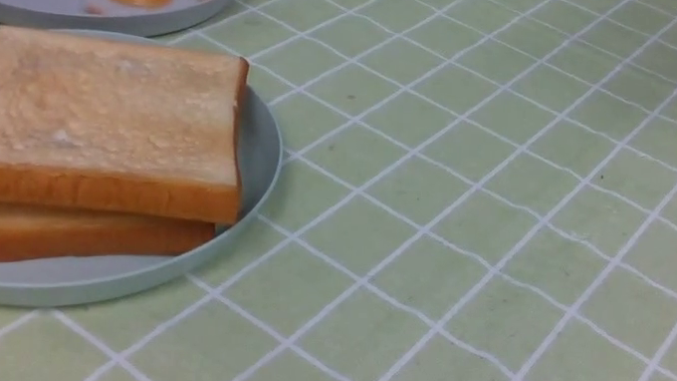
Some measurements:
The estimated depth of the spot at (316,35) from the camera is 55 cm.
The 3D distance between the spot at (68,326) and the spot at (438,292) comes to 15 cm.
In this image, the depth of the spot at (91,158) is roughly 35 cm.
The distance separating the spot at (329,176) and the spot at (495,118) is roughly 12 cm.
